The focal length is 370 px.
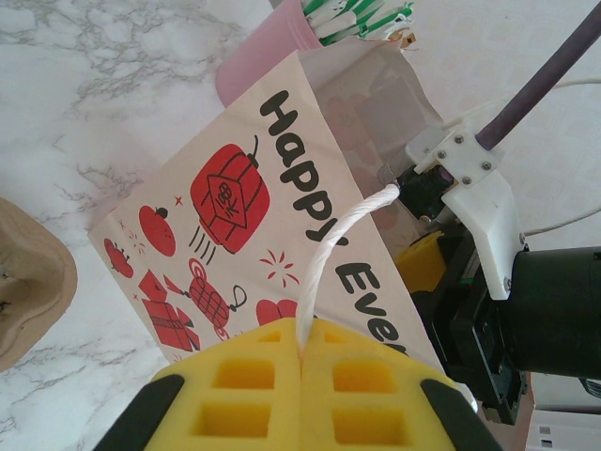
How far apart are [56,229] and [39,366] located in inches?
4.16

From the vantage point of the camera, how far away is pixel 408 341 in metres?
0.15

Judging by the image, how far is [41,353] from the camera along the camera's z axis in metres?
0.27

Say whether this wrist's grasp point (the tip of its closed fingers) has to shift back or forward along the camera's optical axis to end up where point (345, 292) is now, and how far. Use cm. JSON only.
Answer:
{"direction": "forward", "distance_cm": 6.7}

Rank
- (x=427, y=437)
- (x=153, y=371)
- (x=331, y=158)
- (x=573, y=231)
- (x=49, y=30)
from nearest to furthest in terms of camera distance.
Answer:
(x=427, y=437), (x=331, y=158), (x=153, y=371), (x=49, y=30), (x=573, y=231)

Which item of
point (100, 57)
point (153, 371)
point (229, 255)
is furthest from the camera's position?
point (100, 57)

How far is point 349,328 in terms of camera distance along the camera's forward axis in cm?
17.3

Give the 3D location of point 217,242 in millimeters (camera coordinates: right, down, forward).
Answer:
(-46, 11, 207)

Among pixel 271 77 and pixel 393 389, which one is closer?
pixel 393 389

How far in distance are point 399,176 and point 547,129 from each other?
48.1cm

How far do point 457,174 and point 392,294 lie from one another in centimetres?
5.9

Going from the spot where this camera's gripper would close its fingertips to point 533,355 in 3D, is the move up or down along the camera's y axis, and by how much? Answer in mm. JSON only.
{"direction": "down", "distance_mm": 26}

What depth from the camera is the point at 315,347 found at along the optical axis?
7.5 centimetres

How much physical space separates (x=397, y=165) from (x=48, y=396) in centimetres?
29.1

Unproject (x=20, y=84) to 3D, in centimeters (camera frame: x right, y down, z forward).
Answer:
(-23.9, -12.0, 31.2)

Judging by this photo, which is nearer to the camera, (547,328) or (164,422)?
(164,422)

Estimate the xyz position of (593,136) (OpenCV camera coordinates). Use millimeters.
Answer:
(395, -117, 490)

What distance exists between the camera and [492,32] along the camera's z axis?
512mm

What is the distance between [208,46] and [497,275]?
461mm

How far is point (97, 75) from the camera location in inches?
14.26

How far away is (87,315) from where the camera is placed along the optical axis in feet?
0.98

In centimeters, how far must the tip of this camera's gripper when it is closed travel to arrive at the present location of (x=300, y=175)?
7.9

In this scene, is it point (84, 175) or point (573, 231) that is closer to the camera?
point (84, 175)

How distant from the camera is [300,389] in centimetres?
6.2

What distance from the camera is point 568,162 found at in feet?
1.69

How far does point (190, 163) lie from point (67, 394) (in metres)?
0.21

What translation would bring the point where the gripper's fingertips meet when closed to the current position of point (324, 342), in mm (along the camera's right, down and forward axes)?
(4, -4, -17)
